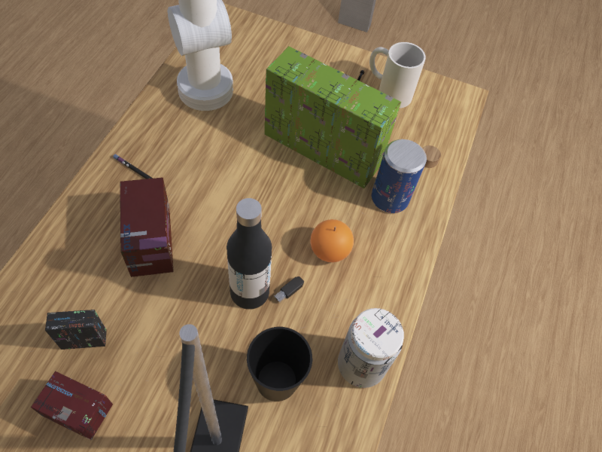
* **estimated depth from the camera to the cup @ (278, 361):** 0.82 metres.
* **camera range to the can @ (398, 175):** 0.88 metres.
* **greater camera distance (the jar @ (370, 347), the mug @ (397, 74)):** The mug.
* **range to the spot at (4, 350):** 0.80 metres.
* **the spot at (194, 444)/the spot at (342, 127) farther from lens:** The spot at (342, 127).
